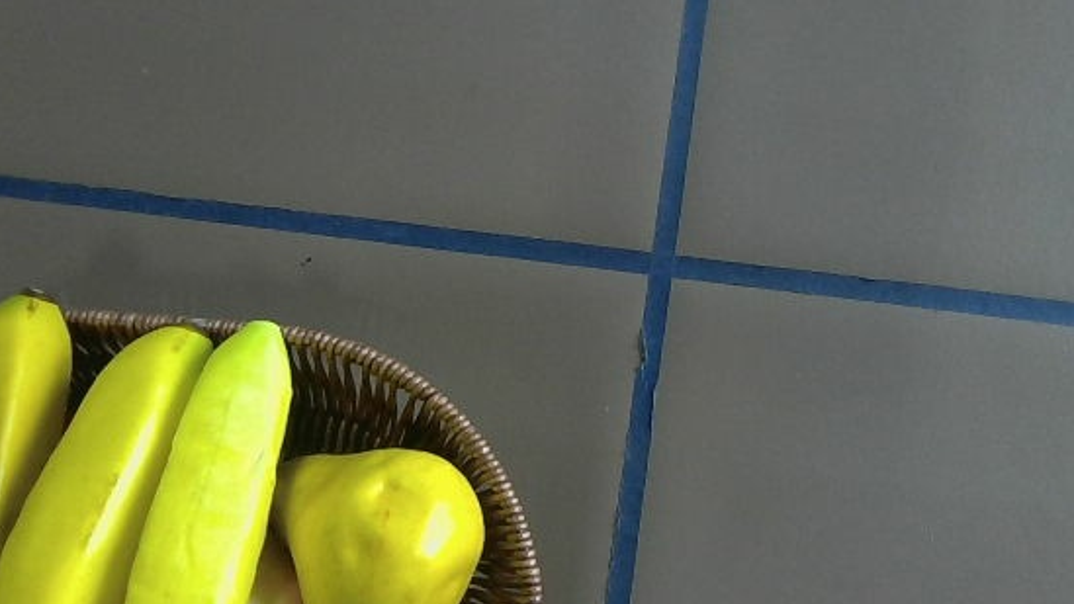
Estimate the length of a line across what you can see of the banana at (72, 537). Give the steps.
Actual size ≈ 4.1 cm
Edges: (17, 522), (134, 554)
Apparent size = √((134 − 17)² + (554 − 522)²) = 121 px
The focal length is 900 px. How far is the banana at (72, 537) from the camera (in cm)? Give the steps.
Distance = focal length × actual size ÷ apparent size = 900 × 4.1 ÷ 121 = 30.5 cm
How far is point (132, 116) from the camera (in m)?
0.423
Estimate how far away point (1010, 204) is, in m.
0.386
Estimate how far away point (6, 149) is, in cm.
42.6
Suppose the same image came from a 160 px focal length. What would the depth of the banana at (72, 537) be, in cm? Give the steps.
Distance = focal length × actual size ÷ apparent size = 160 × 4.1 ÷ 121 = 5.4 cm
